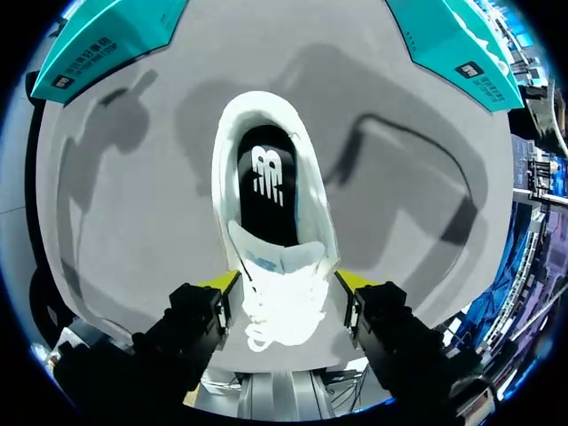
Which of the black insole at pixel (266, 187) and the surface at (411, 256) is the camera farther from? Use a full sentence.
Of the black insole at pixel (266, 187) and the surface at (411, 256), the one sitting further away is the surface at (411, 256).
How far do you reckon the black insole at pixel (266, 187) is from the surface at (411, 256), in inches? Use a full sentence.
The Euclidean distance from the black insole at pixel (266, 187) to the surface at (411, 256) measures 10.2 in.
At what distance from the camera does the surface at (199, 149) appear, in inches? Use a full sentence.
From where the picture was taken, the surface at (199, 149) is about 8.1 in away.
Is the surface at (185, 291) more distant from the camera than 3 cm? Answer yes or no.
yes
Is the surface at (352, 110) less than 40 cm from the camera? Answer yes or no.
yes
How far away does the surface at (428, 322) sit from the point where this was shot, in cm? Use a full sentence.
The surface at (428, 322) sits 30.2 cm from the camera.
